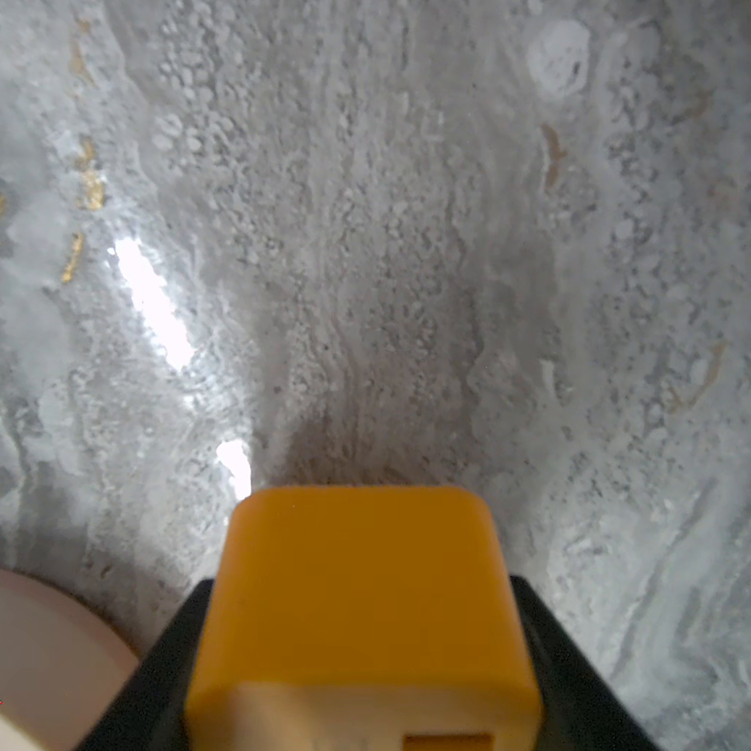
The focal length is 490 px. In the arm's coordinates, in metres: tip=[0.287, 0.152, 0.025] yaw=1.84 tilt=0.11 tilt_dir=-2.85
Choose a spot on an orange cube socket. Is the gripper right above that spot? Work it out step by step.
Orange cube socket: at (366, 688)
Going straight down, the gripper lands at: (364, 613)
Offset right in the image ≈ 0.000 m
Offset up in the image ≈ 0.020 m, after correcting for the viewing angle (in raw pixels, the point is below the landing spot)
Image right, in the arm's axes = (cos(yaw), sin(yaw)) = (cos(1.84), sin(1.84)) = (-0.266, 0.964)
Image up, in the arm's axes = (-sin(yaw), cos(yaw)) = (-0.964, -0.266)
Move = offset right × image right + offset up × image up = 0.000 × (-0.266, 0.964) + 0.020 × (-0.964, -0.266) = (-0.019, -0.005) m
Target = tip + move = (0.287, 0.152) + (-0.019, -0.005) = (0.268, 0.147) m
Length of the move = √((-0.019)² + (-0.005)²) = 0.01965 m
Lined up (within 0.02 m)? 0.01965 < 0.02, so yes
